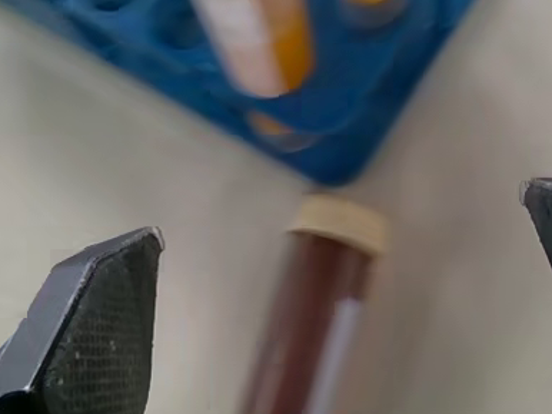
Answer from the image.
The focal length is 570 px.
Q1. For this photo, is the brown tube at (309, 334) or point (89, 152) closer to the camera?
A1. The brown tube at (309, 334)

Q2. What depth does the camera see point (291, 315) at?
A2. 0.180 m

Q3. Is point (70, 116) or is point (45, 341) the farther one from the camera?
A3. Point (70, 116)

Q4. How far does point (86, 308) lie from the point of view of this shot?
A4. 0.073 m

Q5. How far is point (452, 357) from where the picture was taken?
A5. 0.184 m

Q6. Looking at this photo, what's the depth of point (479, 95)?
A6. 0.219 m

